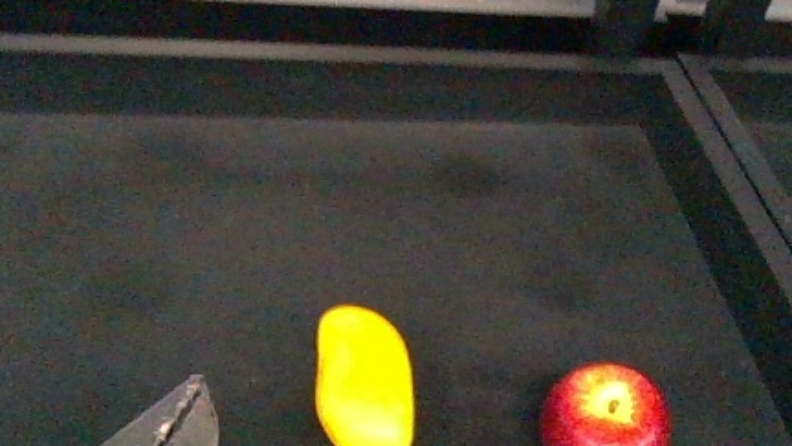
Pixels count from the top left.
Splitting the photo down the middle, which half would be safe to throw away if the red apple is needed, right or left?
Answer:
left
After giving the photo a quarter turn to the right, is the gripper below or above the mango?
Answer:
below
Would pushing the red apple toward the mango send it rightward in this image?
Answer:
no
